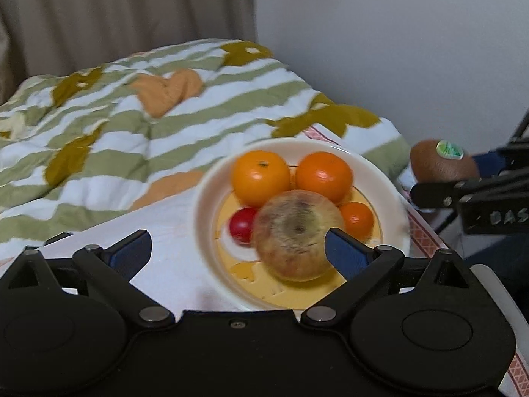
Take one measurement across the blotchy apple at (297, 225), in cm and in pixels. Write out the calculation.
Actual size ~ 7.1 cm
Edge pixels: (282, 281), (307, 190)
Apparent size = sqrt((307 - 282)**2 + (281 - 190)**2) = 94 px
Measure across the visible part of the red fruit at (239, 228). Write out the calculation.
Actual size ~ 3.2 cm
Edge pixels: (236, 243), (244, 207)
Apparent size = sqrt((244 - 236)**2 + (243 - 207)**2) = 37 px
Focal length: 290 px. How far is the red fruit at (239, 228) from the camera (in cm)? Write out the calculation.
Distance = focal length * actual size / apparent size = 290 * 3.2 / 37 = 25.1 cm
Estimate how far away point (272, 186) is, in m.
0.255
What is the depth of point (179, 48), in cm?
107.7
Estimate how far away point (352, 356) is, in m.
0.046
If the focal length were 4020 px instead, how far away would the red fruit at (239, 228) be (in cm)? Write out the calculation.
Distance = focal length * actual size / apparent size = 4020 * 3.2 / 37 = 347.7 cm
